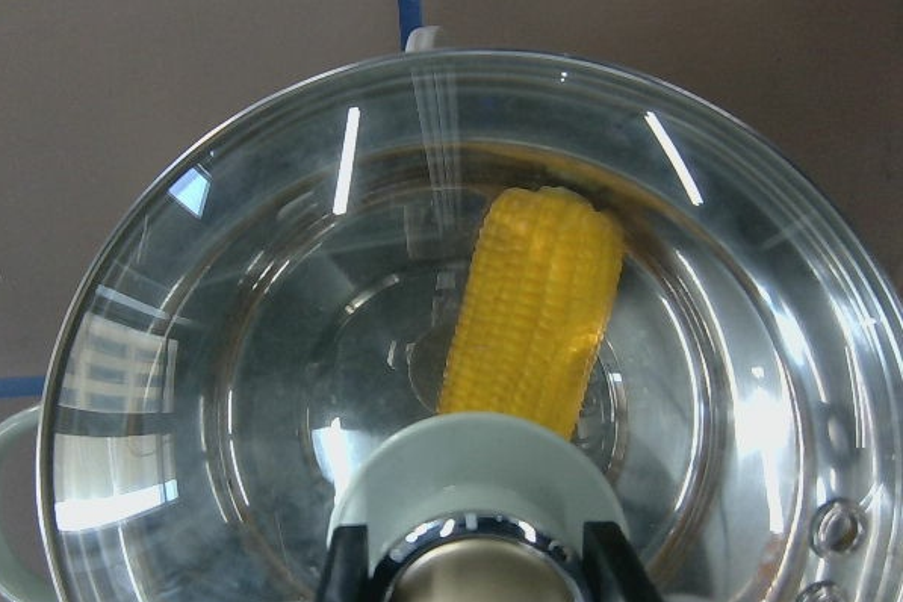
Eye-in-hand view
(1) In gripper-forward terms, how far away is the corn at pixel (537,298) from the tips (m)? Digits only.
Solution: 0.074
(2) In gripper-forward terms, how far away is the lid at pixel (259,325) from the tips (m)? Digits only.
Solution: 0.105
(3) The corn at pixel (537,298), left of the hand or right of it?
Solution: right
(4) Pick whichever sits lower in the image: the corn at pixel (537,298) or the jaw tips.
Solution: the jaw tips
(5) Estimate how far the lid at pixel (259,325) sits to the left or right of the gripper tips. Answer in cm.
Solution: left 7.3
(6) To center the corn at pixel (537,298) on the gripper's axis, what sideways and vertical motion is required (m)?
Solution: right 0.025 and up 0.053
